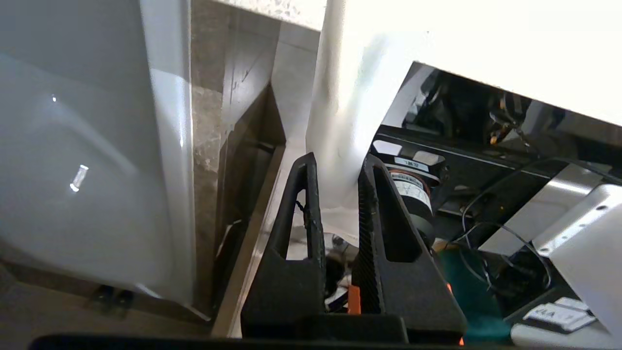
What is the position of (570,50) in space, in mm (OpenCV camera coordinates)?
(202, -102, 247)

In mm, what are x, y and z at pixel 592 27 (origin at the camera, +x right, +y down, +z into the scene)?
(207, -113, 234)

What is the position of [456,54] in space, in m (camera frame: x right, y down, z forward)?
(0.115, -0.101, 0.253)

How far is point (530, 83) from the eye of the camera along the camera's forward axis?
0.873 feet

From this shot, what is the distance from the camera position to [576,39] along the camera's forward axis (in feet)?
0.79

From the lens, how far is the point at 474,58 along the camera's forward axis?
0.847 ft

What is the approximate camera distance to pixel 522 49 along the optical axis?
250 millimetres

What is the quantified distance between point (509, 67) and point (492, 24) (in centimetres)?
4.3

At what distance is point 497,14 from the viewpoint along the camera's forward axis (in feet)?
0.77

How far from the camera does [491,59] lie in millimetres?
258

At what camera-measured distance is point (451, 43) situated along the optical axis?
24.8 centimetres

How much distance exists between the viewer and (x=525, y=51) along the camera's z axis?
0.25m

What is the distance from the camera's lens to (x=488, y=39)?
9.72 inches
